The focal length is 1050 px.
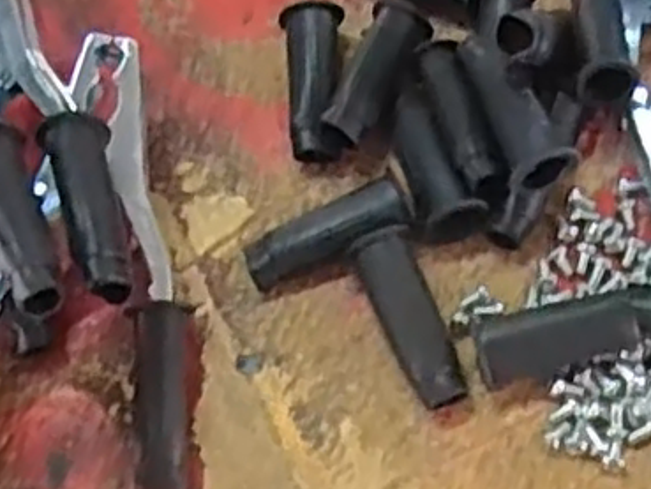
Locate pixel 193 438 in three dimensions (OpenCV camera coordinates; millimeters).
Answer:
(-44, 64, 357)

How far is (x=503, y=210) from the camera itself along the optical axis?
36.6 cm

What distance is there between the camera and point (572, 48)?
0.374m

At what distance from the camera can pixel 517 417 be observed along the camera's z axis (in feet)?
1.157

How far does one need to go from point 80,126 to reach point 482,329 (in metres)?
0.145

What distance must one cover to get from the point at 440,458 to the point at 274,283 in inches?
3.25

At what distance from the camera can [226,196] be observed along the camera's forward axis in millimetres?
393

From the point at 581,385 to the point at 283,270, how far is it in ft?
0.354

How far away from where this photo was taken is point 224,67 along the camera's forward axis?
1.363 feet

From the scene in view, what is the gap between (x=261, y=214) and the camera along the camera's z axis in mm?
389

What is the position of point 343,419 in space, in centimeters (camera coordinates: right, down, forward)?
(0.6, 5.8, 35.7)

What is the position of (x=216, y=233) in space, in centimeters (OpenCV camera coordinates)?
(-4.0, -0.4, 38.8)

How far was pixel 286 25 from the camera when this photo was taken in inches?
15.94

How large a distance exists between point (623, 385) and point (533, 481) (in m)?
0.043

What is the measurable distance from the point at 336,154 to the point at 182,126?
0.205ft

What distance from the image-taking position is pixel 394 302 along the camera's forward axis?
0.357m

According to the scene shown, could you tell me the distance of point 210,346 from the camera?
371mm
